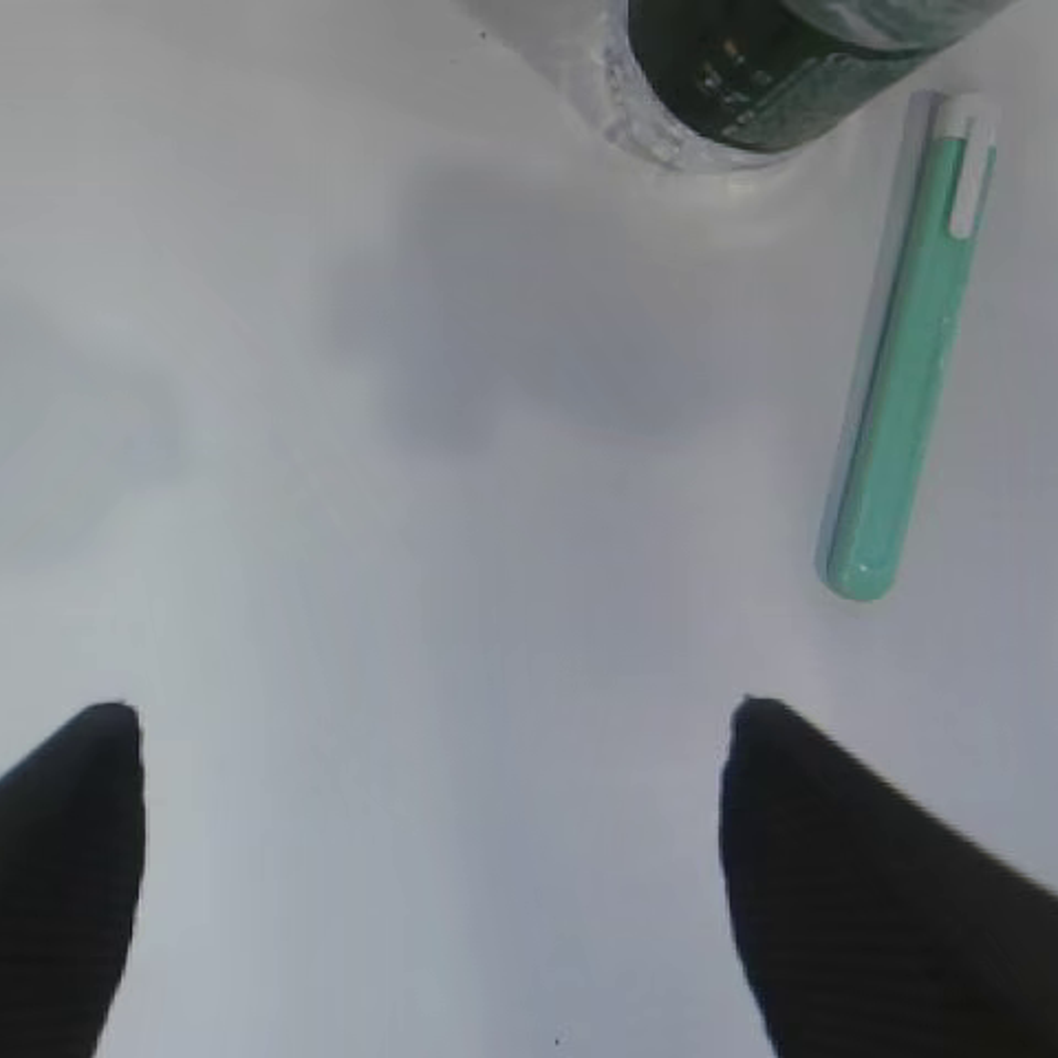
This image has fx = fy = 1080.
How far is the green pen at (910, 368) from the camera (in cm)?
26.6
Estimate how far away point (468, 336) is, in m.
0.27
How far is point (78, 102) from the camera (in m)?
0.25
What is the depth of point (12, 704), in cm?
25.4
